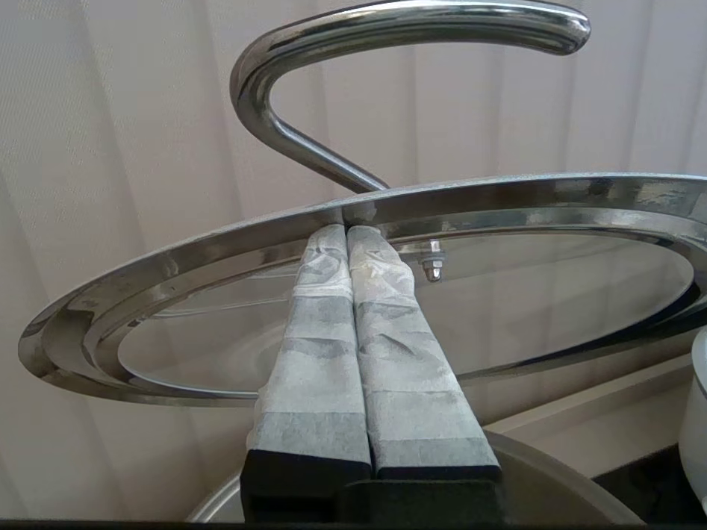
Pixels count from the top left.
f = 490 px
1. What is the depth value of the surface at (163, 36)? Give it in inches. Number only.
12.2
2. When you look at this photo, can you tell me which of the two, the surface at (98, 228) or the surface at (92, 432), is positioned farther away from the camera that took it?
surface at (92, 432)
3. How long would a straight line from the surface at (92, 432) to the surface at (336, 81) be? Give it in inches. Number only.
13.6
